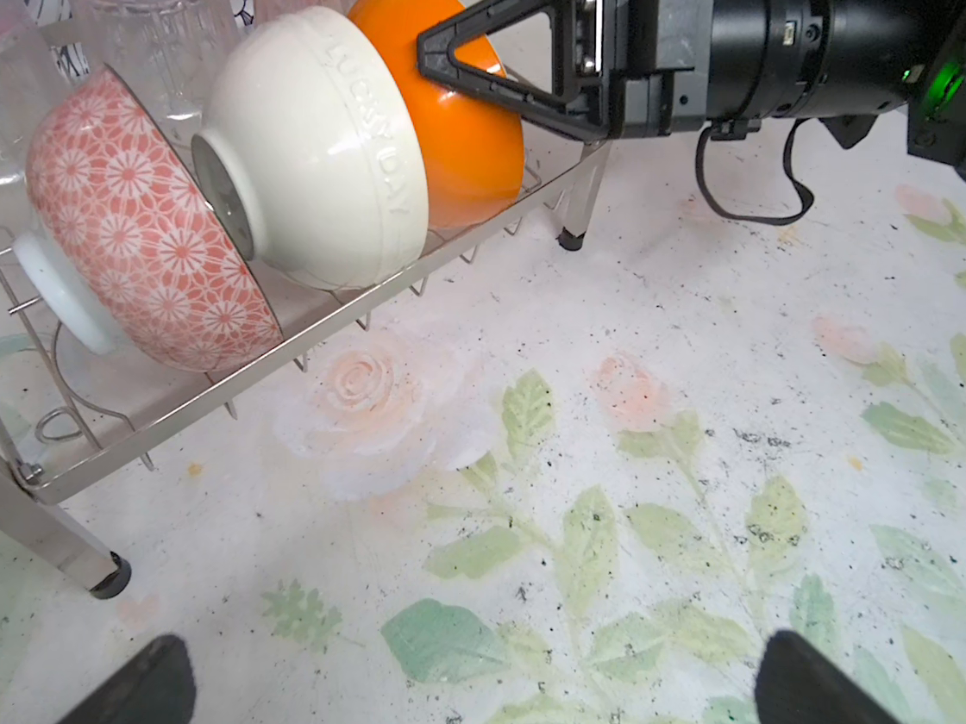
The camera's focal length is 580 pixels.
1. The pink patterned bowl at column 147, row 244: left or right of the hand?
left
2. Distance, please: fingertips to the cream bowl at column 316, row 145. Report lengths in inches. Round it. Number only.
7
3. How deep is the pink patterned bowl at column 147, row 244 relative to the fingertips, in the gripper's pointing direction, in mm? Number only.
116
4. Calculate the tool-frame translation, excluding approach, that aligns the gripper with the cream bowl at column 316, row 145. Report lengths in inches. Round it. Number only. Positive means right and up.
-2, 2
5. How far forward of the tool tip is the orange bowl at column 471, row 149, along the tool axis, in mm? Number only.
202
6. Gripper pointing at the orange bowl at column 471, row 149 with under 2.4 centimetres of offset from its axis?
No.
